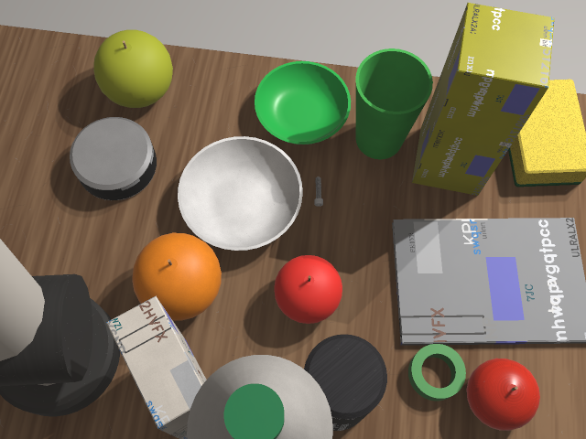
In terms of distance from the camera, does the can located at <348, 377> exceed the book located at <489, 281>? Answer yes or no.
No
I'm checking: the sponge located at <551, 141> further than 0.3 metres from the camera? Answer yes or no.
Yes
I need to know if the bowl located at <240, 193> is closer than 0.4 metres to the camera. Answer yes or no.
No
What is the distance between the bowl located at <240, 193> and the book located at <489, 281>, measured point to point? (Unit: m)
The distance of the bowl located at <240, 193> from the book located at <489, 281> is about 0.270 metres.
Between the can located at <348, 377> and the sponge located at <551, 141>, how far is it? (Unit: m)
A string stretched from the sponge located at <551, 141> to the can located at <348, 377> would measure 0.352 metres.
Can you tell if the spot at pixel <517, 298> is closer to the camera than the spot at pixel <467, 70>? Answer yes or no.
No
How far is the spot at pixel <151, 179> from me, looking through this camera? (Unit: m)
The spot at pixel <151, 179> sits 0.724 metres from the camera.
